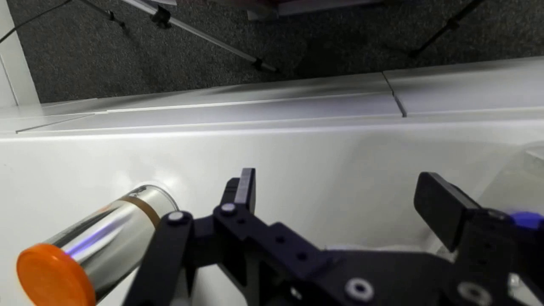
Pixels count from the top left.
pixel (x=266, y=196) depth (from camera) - 0.303 m.
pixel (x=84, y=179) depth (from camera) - 0.385 m.
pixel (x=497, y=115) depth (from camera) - 0.235 m.
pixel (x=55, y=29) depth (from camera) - 1.478 m.
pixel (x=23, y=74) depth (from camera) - 1.599 m.
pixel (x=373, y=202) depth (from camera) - 0.267 m.
